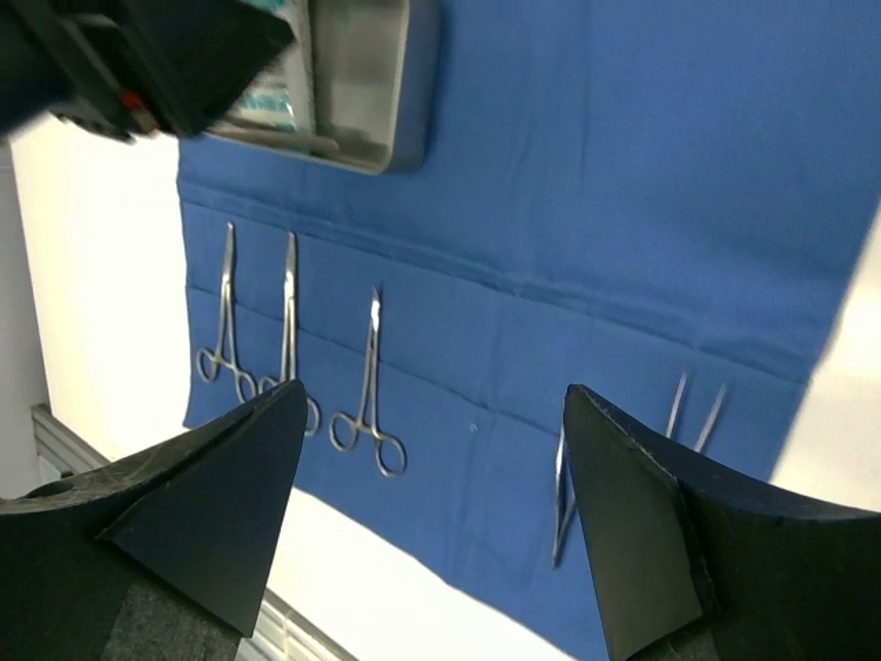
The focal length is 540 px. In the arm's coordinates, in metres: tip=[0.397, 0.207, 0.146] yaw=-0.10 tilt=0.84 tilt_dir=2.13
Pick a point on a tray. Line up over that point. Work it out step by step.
Tray: at (365, 83)
Where the gripper would land: (598, 311)
Offset right in the picture ≈ -0.137 m
Offset up in the picture ≈ 0.113 m
Picture right, in the arm's axes = (cos(yaw), sin(yaw)) = (cos(-0.10), sin(-0.10)) = (0.995, -0.100)
Picture up, in the arm's axes = (-sin(yaw), cos(yaw)) = (0.100, 0.995)
Move = offset right × picture right + offset up × picture up = -0.137 × (0.995, -0.100) + 0.113 × (0.100, 0.995) = (-0.125, 0.126) m
Goal = tip + move = (0.397, 0.207) + (-0.125, 0.126) = (0.272, 0.333) m
Length of the move = √((-0.125)² + 0.126²) = 0.177 m
Lined up before moving (within 0.02 m)? 0.177 ≥ 0.02, so no
